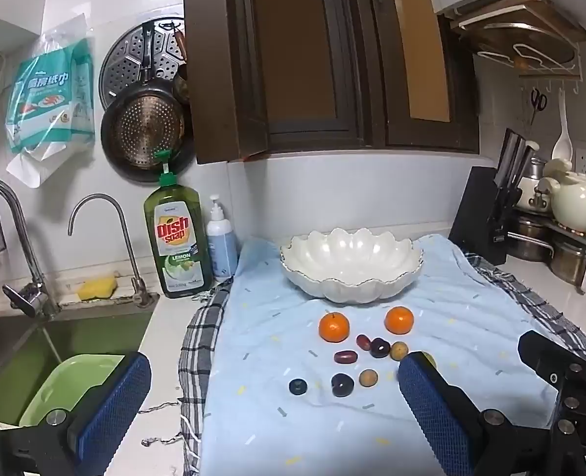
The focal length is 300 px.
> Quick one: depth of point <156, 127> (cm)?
About 53.4 centimetres.
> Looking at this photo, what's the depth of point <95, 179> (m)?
About 0.575 metres.
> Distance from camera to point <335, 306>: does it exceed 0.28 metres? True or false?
True.
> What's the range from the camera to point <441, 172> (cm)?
About 73.7 centimetres.
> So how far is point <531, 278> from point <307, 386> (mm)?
About 603 millimetres.
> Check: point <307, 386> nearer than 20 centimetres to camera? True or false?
False.
